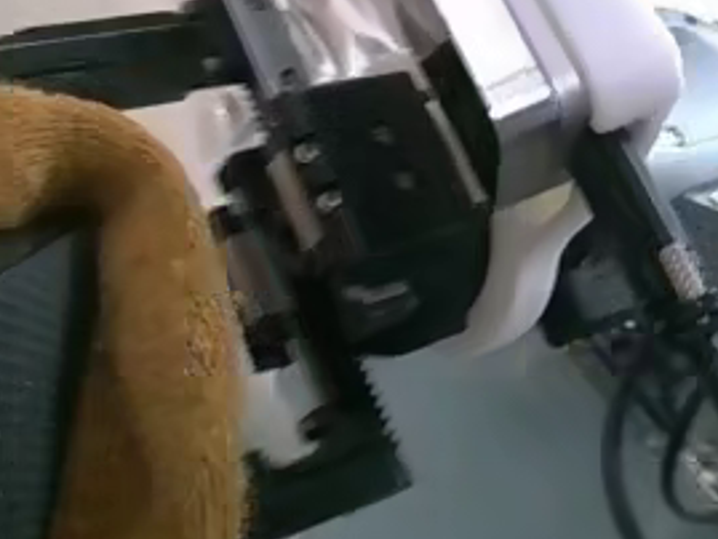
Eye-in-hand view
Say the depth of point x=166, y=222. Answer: 9.4 cm.
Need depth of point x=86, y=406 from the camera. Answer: 9.3 cm.
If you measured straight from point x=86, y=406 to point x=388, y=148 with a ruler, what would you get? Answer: 9.8 cm.
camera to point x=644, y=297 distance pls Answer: 14.1 cm.
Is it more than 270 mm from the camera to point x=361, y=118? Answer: No.
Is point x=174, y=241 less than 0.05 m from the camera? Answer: No.
